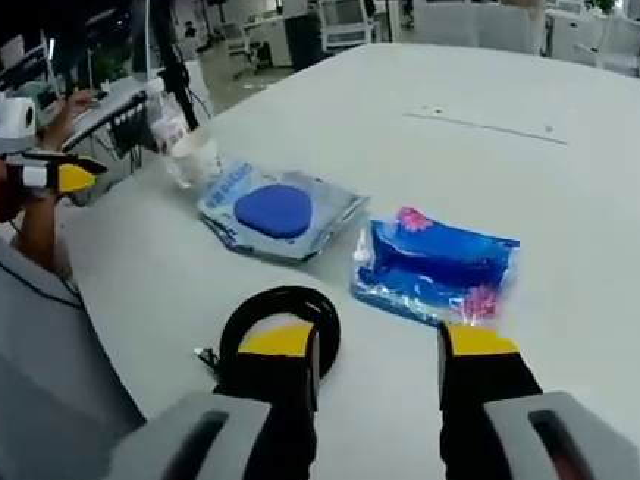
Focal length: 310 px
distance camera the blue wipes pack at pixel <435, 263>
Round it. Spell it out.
Twenty-five centimetres
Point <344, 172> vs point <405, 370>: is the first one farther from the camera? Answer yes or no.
Yes
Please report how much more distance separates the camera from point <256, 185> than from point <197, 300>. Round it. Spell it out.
Eleven centimetres
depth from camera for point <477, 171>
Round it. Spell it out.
Thirty-five centimetres
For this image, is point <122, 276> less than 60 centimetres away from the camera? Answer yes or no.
Yes
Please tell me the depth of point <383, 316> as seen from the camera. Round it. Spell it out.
Twenty-five centimetres
